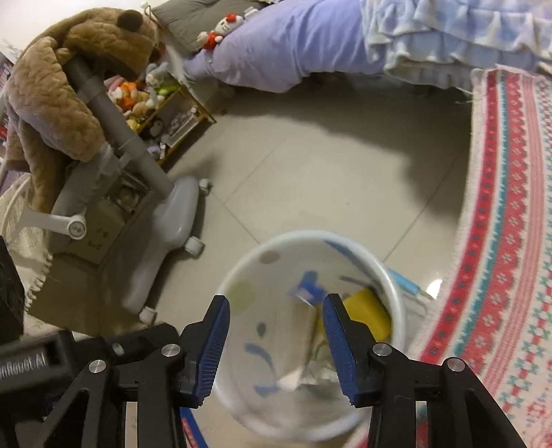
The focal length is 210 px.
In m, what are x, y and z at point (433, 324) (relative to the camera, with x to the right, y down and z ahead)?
(0.098, 0.060, 0.127)

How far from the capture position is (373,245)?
515 mm

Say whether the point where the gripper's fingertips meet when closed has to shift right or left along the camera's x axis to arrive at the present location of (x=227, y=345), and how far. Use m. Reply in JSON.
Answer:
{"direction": "left", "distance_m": 0.055}

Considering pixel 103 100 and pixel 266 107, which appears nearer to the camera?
pixel 103 100

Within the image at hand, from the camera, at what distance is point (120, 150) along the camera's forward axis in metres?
0.663

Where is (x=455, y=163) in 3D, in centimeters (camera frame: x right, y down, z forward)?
(43.8, -16.7, 48.2)

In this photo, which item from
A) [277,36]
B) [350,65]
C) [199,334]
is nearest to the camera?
[199,334]

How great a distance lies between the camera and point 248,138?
3.451ft

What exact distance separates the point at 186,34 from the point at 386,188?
1.245 metres

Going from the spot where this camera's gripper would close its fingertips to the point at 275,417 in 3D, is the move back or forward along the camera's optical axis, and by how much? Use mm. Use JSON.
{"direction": "forward", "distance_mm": 39}

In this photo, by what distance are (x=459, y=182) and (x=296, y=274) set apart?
470 mm

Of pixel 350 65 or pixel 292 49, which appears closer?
pixel 350 65

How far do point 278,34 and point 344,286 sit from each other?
26.70 inches

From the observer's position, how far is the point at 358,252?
0.192 meters

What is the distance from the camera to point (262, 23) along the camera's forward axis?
57.4 cm

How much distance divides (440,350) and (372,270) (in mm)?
83

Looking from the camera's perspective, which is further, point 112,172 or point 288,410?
point 112,172

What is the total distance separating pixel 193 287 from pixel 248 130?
0.761 metres

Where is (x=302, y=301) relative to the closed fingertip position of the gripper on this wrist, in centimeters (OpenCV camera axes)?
(2.8, 5.6, 18.7)

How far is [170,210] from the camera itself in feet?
2.668

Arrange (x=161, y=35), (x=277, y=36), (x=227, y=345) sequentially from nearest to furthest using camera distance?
1. (x=227, y=345)
2. (x=277, y=36)
3. (x=161, y=35)

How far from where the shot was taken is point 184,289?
0.758m

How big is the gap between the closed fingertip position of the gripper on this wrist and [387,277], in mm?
88

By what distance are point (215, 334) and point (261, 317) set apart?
0.665ft

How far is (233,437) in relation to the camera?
0.424m

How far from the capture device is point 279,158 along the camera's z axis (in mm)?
851

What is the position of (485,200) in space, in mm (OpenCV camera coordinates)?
(157, -23, 139)
